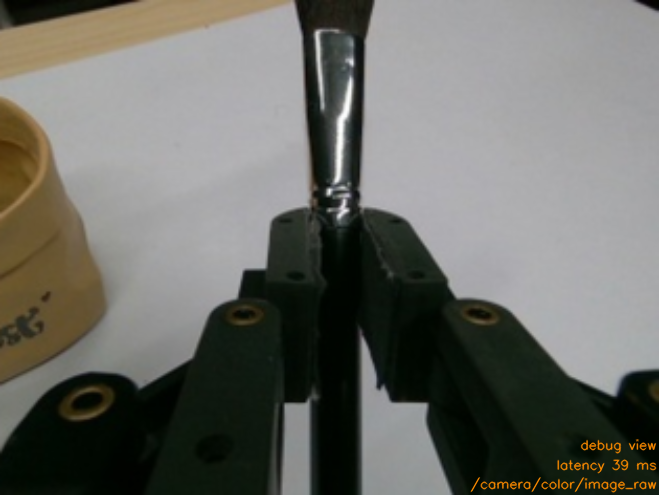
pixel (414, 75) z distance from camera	32.1 cm
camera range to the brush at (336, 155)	8.9 cm
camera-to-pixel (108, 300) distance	18.3 cm
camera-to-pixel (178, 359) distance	17.2 cm
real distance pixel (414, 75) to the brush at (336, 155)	26.1 cm
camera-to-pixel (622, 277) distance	23.1 cm
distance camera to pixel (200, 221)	21.5 cm
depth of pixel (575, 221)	25.0 cm
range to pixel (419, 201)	24.4 cm
